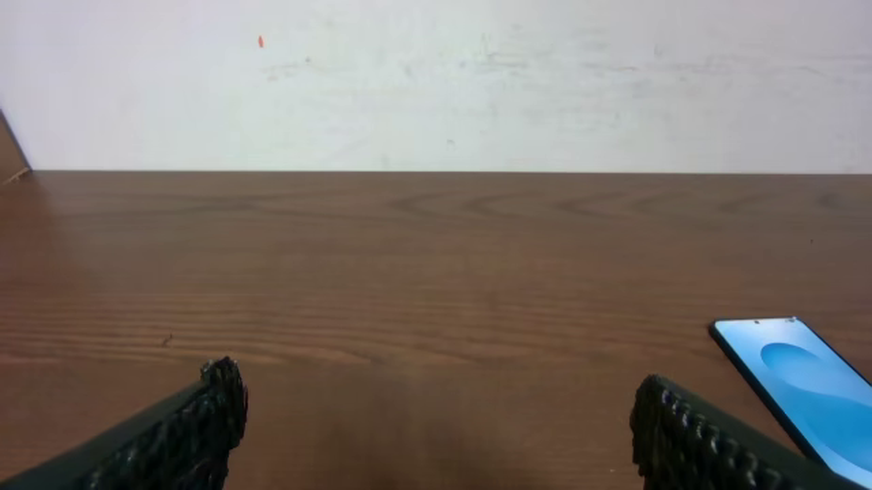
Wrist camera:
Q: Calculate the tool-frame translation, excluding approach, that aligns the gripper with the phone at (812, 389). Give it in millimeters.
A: Right: 252 mm, then down: 145 mm.
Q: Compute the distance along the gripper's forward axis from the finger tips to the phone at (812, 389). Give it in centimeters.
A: 15.2 cm.
